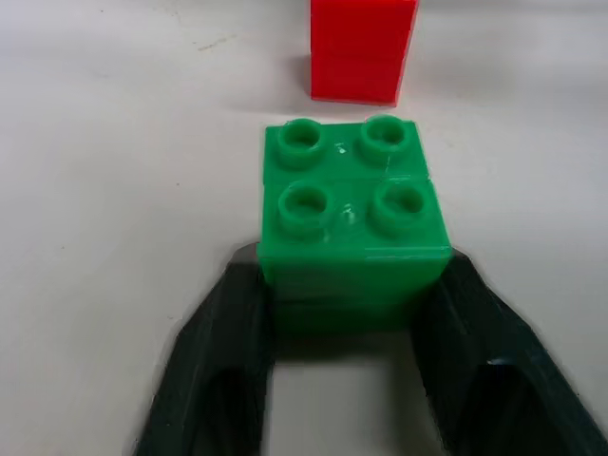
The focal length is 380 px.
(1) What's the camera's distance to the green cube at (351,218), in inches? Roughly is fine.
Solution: 3 inches
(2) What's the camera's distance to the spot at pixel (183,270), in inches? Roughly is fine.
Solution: 4 inches
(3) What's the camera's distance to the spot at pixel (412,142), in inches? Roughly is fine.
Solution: 3 inches
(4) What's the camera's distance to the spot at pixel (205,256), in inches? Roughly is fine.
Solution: 4 inches
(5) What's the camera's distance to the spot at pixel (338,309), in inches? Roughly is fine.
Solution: 3 inches
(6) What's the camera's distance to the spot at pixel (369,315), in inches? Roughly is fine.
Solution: 3 inches
